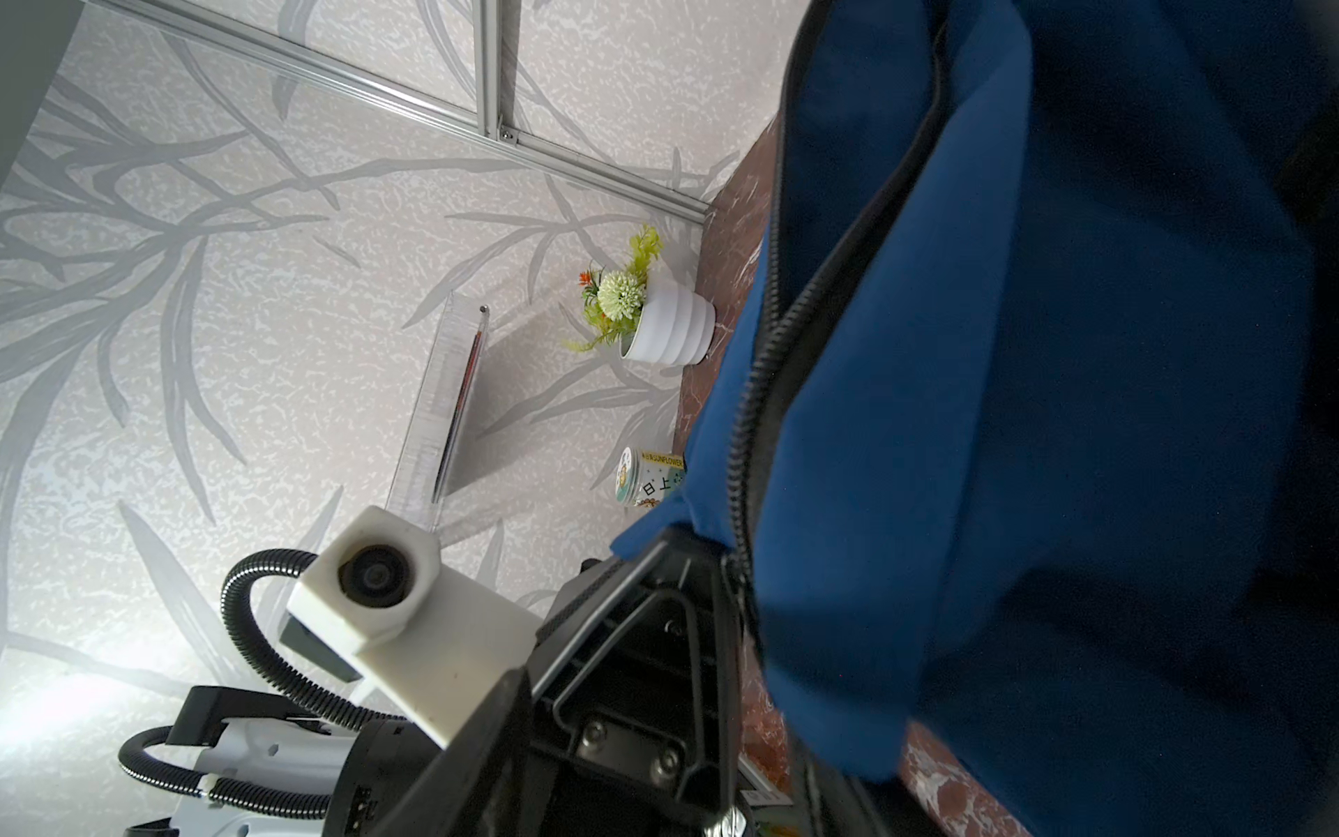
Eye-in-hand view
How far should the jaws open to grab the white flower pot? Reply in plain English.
The breadth of the white flower pot is about 11.0 cm.
